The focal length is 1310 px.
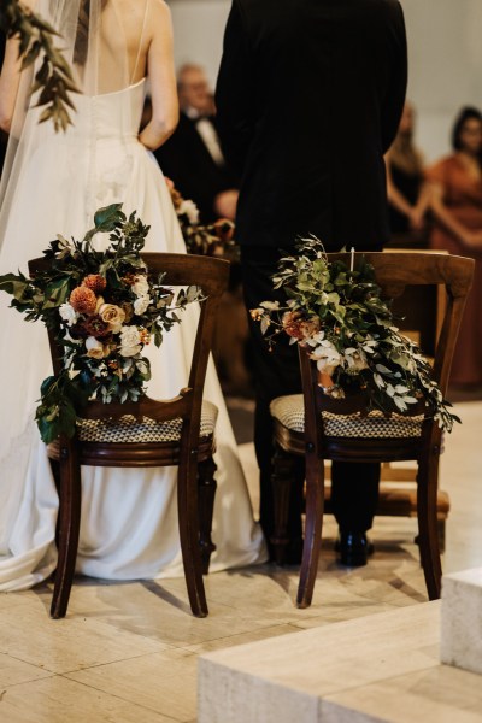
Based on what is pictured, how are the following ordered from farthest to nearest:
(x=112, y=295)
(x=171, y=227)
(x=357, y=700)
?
(x=171, y=227)
(x=112, y=295)
(x=357, y=700)

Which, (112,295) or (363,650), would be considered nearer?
(363,650)

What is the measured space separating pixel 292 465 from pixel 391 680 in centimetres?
160

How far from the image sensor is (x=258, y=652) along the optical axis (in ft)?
9.21

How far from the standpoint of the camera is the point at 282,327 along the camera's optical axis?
12.5 ft

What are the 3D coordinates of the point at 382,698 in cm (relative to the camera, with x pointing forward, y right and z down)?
(257, 28, 66)

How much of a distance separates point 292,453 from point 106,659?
3.31ft

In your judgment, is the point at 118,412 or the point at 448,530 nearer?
the point at 118,412

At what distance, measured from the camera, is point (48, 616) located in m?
3.79

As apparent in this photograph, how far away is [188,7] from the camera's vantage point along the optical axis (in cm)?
1149

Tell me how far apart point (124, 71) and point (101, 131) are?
21 cm

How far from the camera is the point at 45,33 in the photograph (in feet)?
7.76

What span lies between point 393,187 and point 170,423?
269 inches

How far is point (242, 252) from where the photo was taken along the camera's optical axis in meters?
4.33

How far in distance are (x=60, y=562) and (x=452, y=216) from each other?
6.98 meters

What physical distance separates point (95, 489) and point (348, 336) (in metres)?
1.07

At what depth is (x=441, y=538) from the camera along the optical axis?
184 inches

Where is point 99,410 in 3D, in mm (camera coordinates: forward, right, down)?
(3727, -403, 139)

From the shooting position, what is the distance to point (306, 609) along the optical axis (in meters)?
3.92

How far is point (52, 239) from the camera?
4.24 meters

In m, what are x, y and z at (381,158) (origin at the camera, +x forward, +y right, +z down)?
(4.34, 0.47, -0.67)

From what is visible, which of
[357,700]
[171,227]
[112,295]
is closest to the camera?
[357,700]

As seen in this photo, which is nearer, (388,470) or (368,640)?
(368,640)
